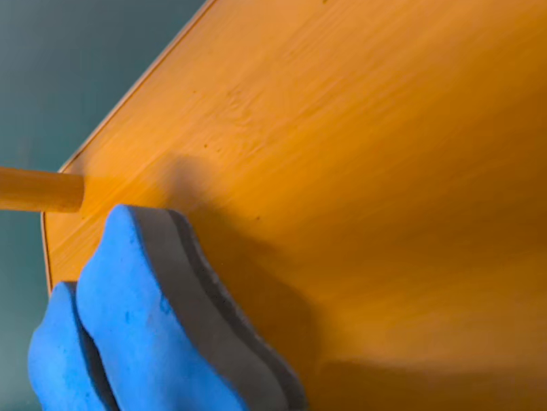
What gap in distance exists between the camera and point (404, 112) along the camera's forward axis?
10.6 cm

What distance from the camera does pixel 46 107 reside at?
0.223 meters

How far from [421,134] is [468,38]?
1.9cm

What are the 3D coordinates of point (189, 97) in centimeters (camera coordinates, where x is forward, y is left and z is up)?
(14.7, 2.8, 3.3)

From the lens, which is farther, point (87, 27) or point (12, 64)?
point (12, 64)

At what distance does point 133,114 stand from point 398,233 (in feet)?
0.349

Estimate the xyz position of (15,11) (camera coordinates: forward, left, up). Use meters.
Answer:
(0.264, 0.166, 0.117)

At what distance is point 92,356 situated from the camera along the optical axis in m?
0.118

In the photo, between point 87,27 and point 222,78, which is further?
point 87,27

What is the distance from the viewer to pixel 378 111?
0.358 feet

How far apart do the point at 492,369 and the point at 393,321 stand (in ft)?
0.060

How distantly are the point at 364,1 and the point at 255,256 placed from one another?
0.211 feet

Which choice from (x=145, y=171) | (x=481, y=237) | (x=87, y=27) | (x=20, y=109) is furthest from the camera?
(x=20, y=109)

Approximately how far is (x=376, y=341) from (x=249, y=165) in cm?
5.3

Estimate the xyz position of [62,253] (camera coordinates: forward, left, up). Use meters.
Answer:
(0.186, 0.092, -0.020)

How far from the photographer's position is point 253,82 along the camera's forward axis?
132mm

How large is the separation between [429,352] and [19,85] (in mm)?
253

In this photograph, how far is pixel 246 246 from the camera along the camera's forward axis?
12.8 cm

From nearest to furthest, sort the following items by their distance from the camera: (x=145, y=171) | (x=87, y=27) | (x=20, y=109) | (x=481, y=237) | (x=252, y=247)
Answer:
1. (x=481, y=237)
2. (x=252, y=247)
3. (x=145, y=171)
4. (x=87, y=27)
5. (x=20, y=109)

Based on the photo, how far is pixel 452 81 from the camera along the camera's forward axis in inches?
3.96

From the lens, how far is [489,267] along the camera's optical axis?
9.4cm

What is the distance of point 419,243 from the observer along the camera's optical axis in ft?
0.333
